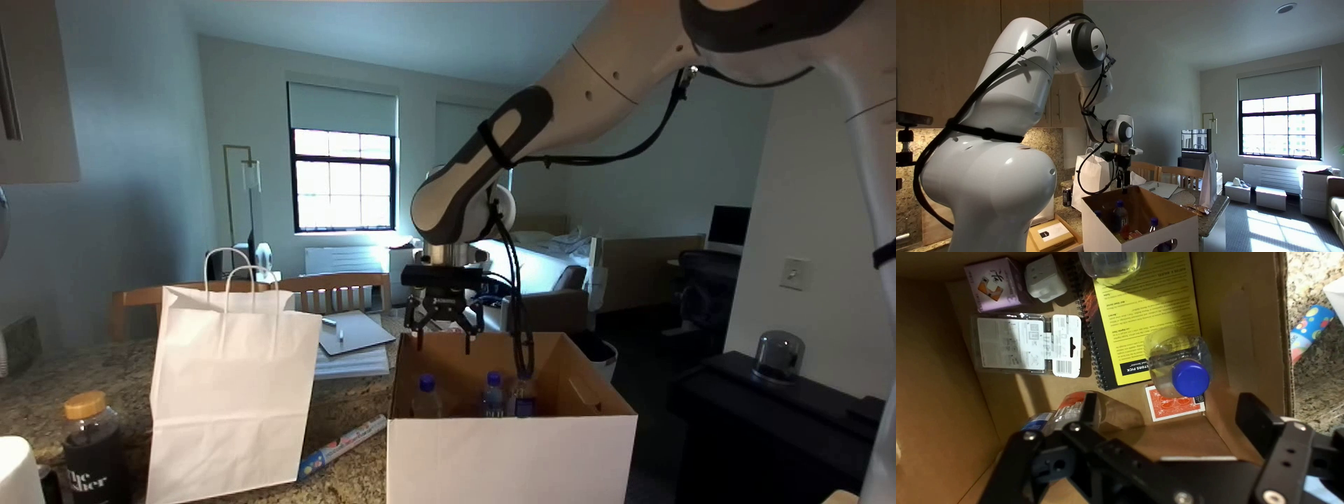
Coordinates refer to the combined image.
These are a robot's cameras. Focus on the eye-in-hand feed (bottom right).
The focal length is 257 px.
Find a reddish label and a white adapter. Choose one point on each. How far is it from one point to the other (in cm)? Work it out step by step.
Reddish label: pixel (1071, 409), depth ≈ 36.2 cm
White adapter: pixel (1044, 278), depth ≈ 35.0 cm
Gap across the image ≈ 18.3 cm
Depth gap = 36.2 − 35.0 = 1.2 cm
Distance = √(gap across the image² + depth gap²) = √(18.3² + 1.2²) = 18.3 cm
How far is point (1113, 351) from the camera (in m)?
0.394
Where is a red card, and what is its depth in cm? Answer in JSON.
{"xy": [1165, 406], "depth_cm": 44.0}
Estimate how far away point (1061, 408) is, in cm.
37.3
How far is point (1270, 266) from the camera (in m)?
0.170
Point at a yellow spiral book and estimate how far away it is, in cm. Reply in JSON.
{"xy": [1151, 311], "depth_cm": 37.5}
